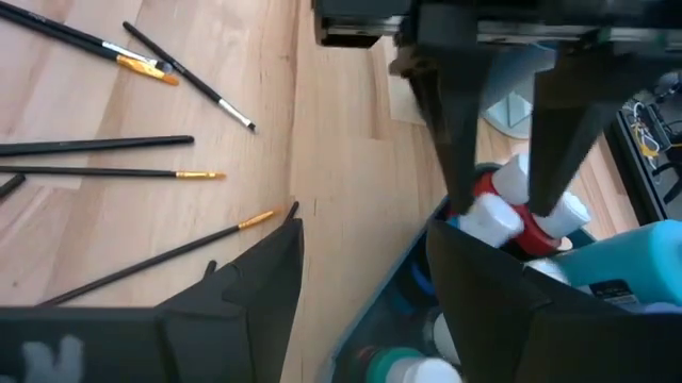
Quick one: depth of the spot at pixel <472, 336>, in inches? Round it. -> 3 inches
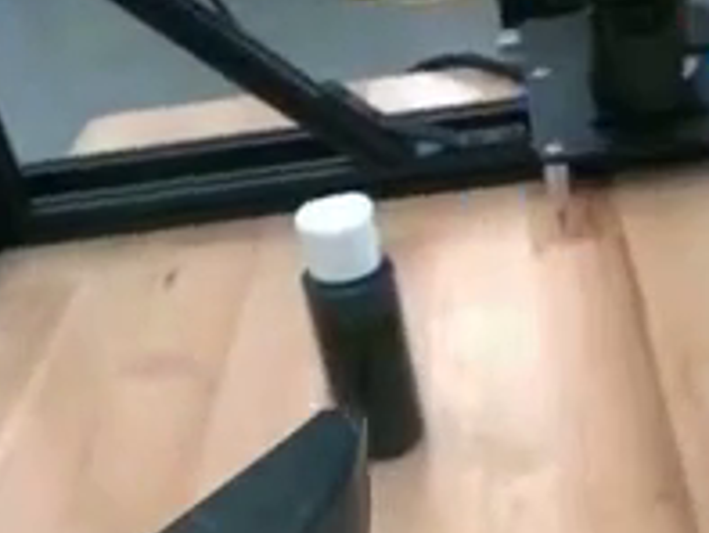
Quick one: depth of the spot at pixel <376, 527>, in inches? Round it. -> 16 inches
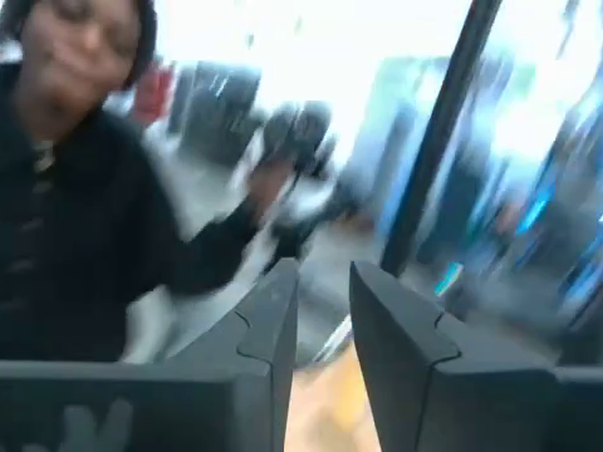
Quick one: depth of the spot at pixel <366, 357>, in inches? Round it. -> 4 inches
